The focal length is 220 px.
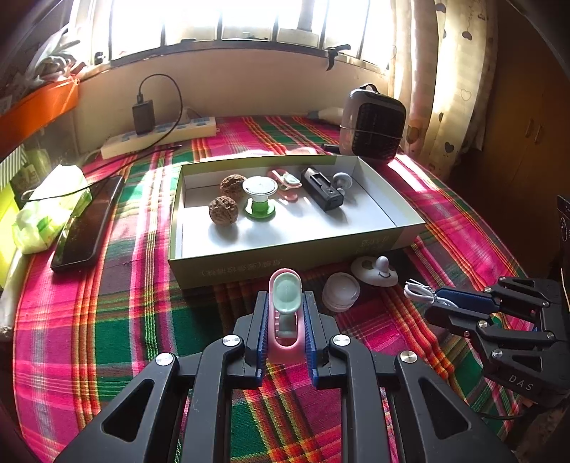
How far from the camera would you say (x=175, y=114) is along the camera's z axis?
427mm

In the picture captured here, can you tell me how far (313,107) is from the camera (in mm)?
551

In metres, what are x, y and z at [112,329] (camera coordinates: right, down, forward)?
(-0.136, 0.069, 0.123)

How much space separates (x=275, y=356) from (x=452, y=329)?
0.12 metres

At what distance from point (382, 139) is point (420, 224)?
0.673ft

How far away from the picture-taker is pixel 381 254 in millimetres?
211

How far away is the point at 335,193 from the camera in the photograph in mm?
239

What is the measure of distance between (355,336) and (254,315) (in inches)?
3.63

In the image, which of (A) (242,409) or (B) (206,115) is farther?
(B) (206,115)

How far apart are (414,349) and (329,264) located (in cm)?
10.8

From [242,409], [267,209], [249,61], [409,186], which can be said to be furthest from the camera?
[249,61]

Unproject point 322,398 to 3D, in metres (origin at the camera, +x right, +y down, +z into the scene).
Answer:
(0.024, 0.102, 0.115)

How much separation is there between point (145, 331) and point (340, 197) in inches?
9.15

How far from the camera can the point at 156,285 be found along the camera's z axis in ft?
0.52

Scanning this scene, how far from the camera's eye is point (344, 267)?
19.3cm

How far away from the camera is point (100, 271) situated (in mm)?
155

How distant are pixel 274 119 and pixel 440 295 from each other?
0.54m

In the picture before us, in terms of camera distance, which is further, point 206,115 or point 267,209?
point 206,115

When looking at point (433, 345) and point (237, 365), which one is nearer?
point (237, 365)

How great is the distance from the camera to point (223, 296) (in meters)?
0.16

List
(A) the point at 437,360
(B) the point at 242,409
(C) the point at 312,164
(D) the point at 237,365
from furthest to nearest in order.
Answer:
(C) the point at 312,164 > (A) the point at 437,360 > (B) the point at 242,409 > (D) the point at 237,365

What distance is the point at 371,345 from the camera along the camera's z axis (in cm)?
14.4

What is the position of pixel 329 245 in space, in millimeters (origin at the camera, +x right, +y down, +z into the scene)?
(35, 3, 170)
